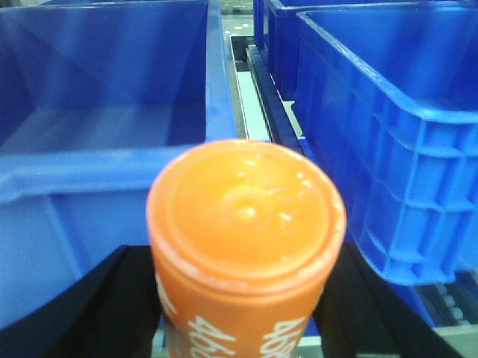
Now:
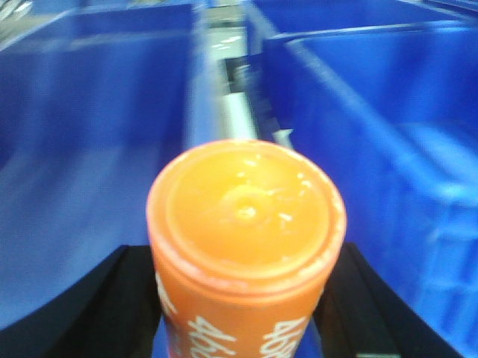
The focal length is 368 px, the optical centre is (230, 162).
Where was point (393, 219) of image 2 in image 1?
[383, 150]
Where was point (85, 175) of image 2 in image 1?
[101, 130]
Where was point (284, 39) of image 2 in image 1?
[292, 10]
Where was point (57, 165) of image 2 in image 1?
[74, 121]
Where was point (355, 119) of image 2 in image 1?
[354, 69]
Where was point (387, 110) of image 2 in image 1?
hidden
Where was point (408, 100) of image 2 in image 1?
[408, 76]
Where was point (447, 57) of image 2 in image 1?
[446, 36]
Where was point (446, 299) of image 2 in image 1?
[424, 218]
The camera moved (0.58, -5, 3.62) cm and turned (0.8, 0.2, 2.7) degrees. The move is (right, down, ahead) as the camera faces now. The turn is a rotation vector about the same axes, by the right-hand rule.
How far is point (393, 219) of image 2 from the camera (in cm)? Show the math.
Match in image 1: (383, 150)
Lens distortion: small
Without the rotation = (383, 150) rotated by (-0.8, -0.2, -2.7) degrees = (381, 148)
Shift in y = 148 - 219 = -71 px
Pixels from centre = 148 - 162 = -14 px
Depth = (focal length * move down - pixels from centre * move ahead) / shift = (368 * (-5) - (-14) * 3.62) / (-71) = (-1840 - (-50.68)) / (-71) = -1789.32 / (-71) = 25.2 cm
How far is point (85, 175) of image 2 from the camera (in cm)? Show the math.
Match in image 1: (101, 130)
Lens distortion: small
Without the rotation = (101, 130) rotated by (-0.8, -0.2, -2.7) degrees = (98, 141)
Shift in y = 141 - 175 = -34 px
Pixels from centre = 141 - 162 = -21 px
Depth = (focal length * move down - pixels from centre * move ahead) / shift = (368 * (-5) - (-21) * 3.62) / (-34) = (-1840 - (-76.02)) / (-34) = -1763.98 / (-34) = 51.9 cm
